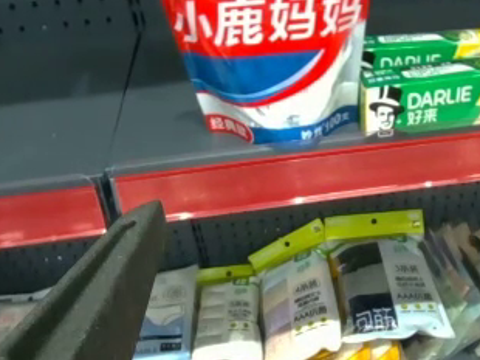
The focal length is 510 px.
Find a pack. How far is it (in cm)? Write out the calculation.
Pixel: (267, 13)
Opposite edges: (181, 49), (361, 49)
Size in pixels = 361 - 181 = 180 px
Physical size ≈ 13.1 cm
Depth = focal length * physical size / size in pixels = 510 * 13.1 / 180 = 37.1 cm
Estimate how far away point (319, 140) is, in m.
0.404
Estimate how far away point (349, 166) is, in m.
0.410
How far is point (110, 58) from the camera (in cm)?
56.4
